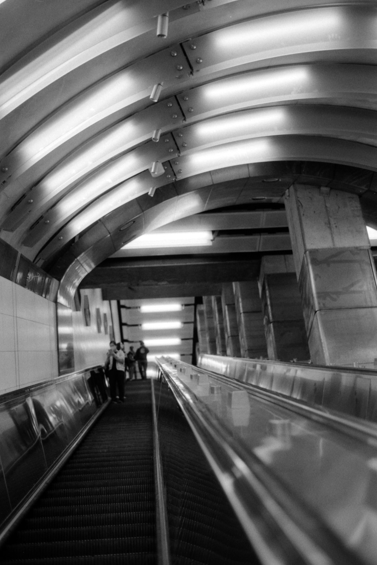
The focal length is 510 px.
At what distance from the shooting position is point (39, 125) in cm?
673

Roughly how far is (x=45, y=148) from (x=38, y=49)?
5.45 ft

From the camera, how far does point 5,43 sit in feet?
17.1

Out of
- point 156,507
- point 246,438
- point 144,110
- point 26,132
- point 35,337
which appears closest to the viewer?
point 246,438

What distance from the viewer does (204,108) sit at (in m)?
7.87

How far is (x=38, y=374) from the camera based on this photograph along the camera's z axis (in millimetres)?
9337

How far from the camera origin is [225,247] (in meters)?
15.9

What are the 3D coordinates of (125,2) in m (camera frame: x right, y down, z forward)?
(-0.66, -2.93, 5.37)

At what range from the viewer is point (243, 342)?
62.8ft

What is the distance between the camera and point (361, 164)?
33.8ft

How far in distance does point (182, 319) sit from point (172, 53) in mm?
29985

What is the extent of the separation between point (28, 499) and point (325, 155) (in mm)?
8513

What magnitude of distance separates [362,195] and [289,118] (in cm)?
355

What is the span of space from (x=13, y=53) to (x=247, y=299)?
14852 millimetres

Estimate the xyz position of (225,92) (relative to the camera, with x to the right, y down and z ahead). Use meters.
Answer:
(0.56, -2.86, 7.72)

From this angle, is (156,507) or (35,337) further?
(35,337)

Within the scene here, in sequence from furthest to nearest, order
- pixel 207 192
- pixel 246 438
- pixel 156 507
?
pixel 207 192 > pixel 156 507 > pixel 246 438

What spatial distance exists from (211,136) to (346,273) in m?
4.12

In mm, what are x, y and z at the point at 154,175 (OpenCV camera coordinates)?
(-619, -1956, 9349)

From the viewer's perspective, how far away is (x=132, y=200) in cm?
1101

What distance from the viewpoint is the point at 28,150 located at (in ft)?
22.6

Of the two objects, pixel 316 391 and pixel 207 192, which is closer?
pixel 316 391

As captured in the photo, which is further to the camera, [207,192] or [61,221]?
[207,192]
